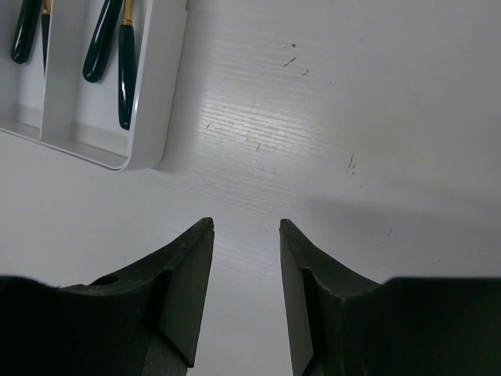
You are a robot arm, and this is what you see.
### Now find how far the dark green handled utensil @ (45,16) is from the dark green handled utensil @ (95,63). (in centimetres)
approx. 7.4 cm

